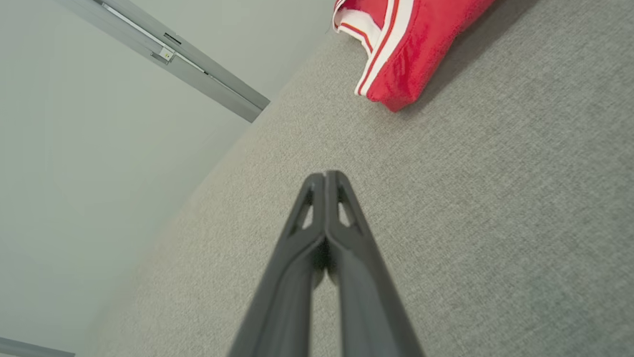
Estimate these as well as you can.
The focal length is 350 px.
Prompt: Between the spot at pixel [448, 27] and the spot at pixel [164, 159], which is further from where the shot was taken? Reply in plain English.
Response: Farther: the spot at pixel [164, 159]

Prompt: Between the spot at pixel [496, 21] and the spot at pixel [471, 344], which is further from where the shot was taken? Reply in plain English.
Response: Farther: the spot at pixel [496, 21]

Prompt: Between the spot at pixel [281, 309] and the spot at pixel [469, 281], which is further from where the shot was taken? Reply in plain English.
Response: Farther: the spot at pixel [469, 281]

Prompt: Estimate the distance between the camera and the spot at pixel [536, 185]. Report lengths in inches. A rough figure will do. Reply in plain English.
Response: I'd estimate 6 inches.

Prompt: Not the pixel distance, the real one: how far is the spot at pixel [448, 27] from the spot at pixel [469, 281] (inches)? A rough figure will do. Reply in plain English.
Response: The distance is about 5 inches.

